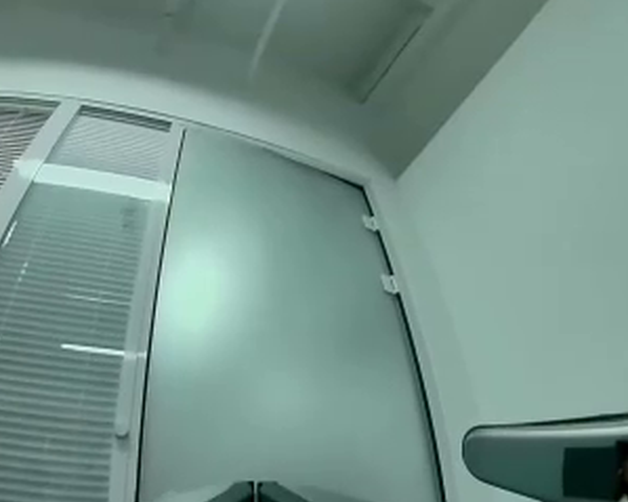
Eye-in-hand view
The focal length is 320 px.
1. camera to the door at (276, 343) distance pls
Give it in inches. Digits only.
32.3
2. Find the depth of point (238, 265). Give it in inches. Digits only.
36.4
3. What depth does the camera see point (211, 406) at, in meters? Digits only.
0.622
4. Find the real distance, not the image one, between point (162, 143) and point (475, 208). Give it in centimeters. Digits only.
131.8
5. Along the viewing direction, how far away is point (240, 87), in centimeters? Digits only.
176.5
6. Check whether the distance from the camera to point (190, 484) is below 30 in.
yes
